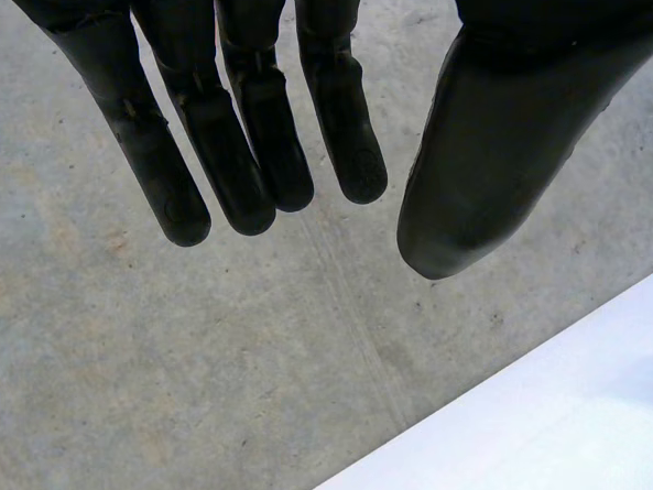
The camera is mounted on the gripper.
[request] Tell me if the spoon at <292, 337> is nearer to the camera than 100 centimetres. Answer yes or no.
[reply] This image doesn't seem to have a spoon in it.
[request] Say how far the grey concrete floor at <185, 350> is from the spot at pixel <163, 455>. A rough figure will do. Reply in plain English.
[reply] The distance separating the grey concrete floor at <185, 350> and the spot at pixel <163, 455> is roughly 13 centimetres.
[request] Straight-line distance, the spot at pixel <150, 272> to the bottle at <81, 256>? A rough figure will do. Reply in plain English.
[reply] I can't tell, because I don't see any bottle.
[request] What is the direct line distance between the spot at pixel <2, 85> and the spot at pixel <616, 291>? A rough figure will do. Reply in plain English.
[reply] A straight line from the spot at pixel <2, 85> to the spot at pixel <616, 291> would be 98 centimetres long.
